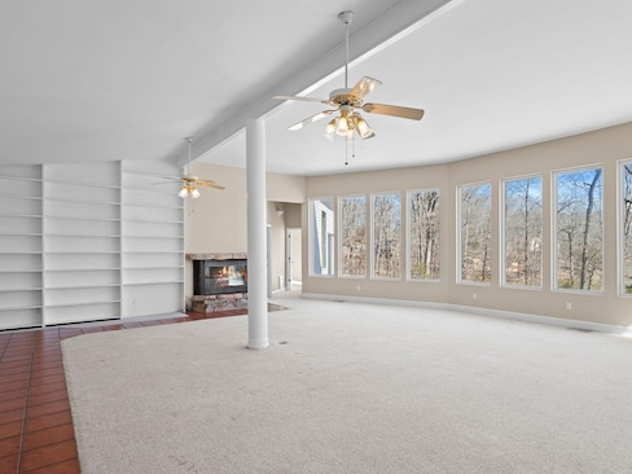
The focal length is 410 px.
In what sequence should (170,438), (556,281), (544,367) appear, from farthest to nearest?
(556,281), (544,367), (170,438)

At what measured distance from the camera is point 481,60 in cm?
378

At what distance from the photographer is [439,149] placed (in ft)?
24.2

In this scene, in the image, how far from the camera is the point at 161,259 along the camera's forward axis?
8.27m

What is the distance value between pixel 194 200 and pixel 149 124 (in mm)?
3461

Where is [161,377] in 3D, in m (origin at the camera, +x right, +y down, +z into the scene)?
(-1.53, 1.41, 4.21)

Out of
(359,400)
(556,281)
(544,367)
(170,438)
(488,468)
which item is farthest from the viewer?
(556,281)

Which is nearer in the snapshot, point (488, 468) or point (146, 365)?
point (488, 468)

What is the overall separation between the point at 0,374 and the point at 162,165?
15.7 ft

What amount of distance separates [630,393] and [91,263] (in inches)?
312

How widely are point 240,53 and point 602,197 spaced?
5.82 meters

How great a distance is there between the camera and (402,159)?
27.2ft

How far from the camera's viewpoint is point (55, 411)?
350cm

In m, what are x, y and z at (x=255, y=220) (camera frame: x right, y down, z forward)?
(-0.74, -0.20, 5.19)

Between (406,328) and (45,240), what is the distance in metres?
6.08

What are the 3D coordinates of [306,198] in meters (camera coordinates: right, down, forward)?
(-0.23, -0.97, 10.52)

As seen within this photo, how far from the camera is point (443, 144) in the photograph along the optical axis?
6973 mm

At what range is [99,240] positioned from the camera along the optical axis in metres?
7.64

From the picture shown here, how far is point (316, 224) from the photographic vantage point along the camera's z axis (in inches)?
420

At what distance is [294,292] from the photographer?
11.7 meters

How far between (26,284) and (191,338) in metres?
3.18

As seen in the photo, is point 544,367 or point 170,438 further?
point 544,367
